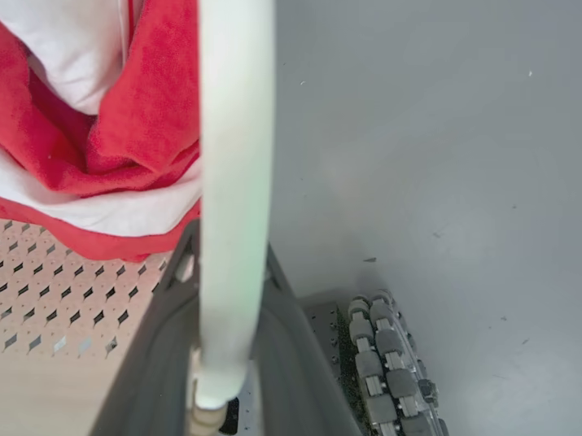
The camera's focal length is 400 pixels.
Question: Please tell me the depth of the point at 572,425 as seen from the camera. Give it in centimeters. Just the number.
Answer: 53.2

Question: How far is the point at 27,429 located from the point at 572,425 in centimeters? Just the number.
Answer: 60.3

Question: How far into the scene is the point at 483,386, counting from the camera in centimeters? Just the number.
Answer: 52.5

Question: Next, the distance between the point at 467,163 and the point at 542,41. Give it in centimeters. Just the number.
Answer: 11.9

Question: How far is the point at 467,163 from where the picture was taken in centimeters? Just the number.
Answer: 42.5

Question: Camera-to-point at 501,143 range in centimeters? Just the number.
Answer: 41.6

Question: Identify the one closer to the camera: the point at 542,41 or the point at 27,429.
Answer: point at 27,429

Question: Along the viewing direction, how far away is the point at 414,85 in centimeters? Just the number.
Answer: 40.3

